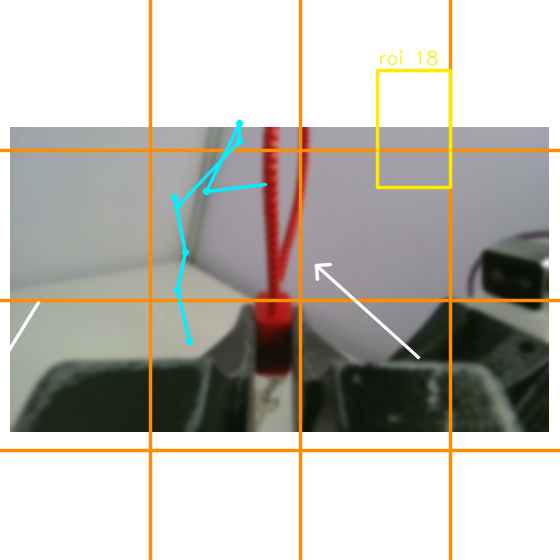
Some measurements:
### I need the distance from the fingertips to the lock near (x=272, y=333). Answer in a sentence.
The gap from the gripper tips to the lock near (x=272, y=333) is around 32 millimetres.

